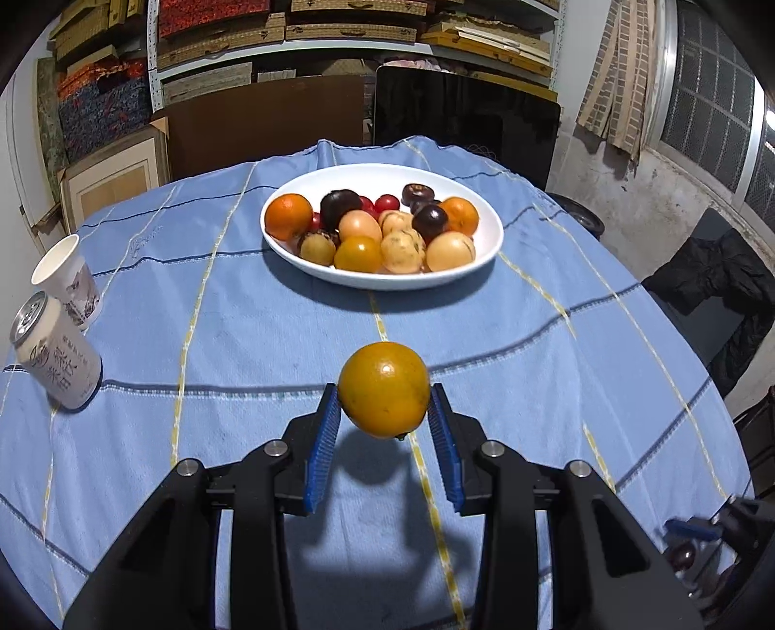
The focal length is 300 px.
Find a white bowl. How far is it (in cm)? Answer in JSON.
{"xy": [369, 180], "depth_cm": 37.8}
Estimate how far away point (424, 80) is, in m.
0.90
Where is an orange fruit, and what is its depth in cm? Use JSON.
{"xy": [383, 381], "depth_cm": 10.5}
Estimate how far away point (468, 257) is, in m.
0.23
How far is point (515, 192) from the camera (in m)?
0.41
